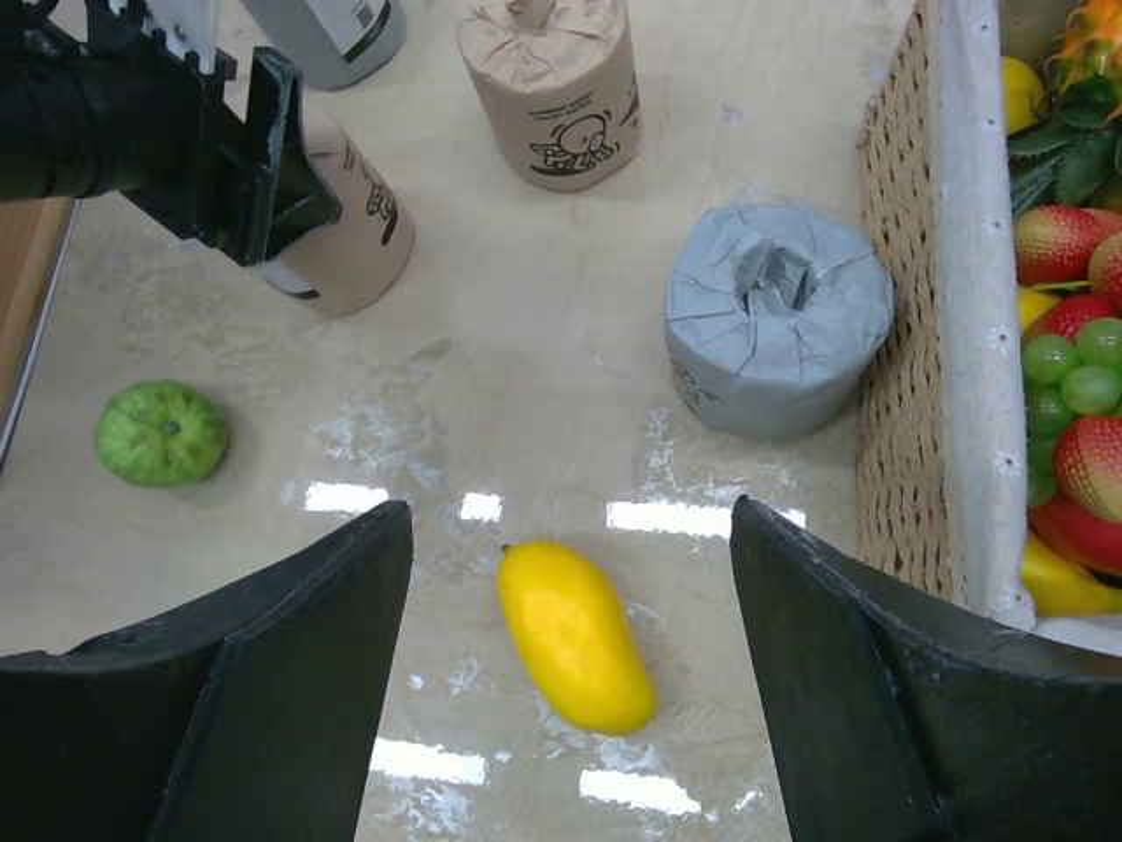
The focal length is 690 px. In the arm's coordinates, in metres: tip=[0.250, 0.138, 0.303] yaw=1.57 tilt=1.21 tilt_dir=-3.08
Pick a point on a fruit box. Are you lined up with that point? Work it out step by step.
Fruit box: at (949, 253)
Going straight down, the gripper lands at: (655, 614)
Gap right in the image ≈ 0.135 m
Gap up in the image ≈ 0.127 m
Image right, in the arm's axes = (cos(yaw), sin(yaw)) = (cos(1.57), sin(1.57)) = (0.001, 1.000)
Image up, in the arm's axes = (-sin(yaw), cos(yaw)) = (-1.000, 0.001)
Move = gap right · image right + gap up · image up = 0.135 · (0.001, 1.000) + 0.127 · (-1.000, 0.001) = (-0.127, 0.135) m
Goal = tip + move = (0.250, 0.138) + (-0.127, 0.135) = (0.123, 0.273) m
Distance to move = √((-0.127)² + 0.135²) = 0.185 m
Lined up (within 0.02 m)? 0.185 ≥ 0.02, so no
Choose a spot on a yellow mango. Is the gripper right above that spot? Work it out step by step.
Yellow mango: at (563, 609)
Going straight down, the gripper lands at: (655, 614)
Gap right in the image ≈ -0.045 m
Gap up in the image ≈ -0.001 m
Image right, in the arm's axes = (cos(yaw), sin(yaw)) = (cos(1.57), sin(1.57)) = (0.001, 1.000)
Image up, in the arm's axes = (-sin(yaw), cos(yaw)) = (-1.000, 0.001)
Move = gap right · image right + gap up · image up = -0.045 · (0.001, 1.000) + (-0.001) · (-1.000, 0.001) = (0.001, -0.045) m
Goal = tip + move = (0.250, 0.138) + (0.001, -0.045) = (0.251, 0.093) m
Distance to move = √(0.001² + (-0.045)²) = 0.045 m
Lined up (within 0.02 m)? 0.045 ≥ 0.02, so no
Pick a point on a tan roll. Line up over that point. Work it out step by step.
Tan roll: at (551, 62)
Going straight down, the gripper lands at: (655, 614)
Gap right in the image ≈ -0.040 m
Gap up in the image ≈ 0.303 m
Image right, in the arm's axes = (cos(yaw), sin(yaw)) = (cos(1.57), sin(1.57)) = (0.001, 1.000)
Image up, in the arm's axes = (-sin(yaw), cos(yaw)) = (-1.000, 0.001)
Move = gap right · image right + gap up · image up = -0.040 · (0.001, 1.000) + 0.303 · (-1.000, 0.001) = (-0.303, -0.040) m
Goal = tip + move = (0.250, 0.138) + (-0.303, -0.040) = (-0.053, 0.098) m
Distance to move = √((-0.303)² + (-0.040)²) = 0.306 m
Already lined up (within 0.02 m)? 0.306 ≥ 0.02, so no
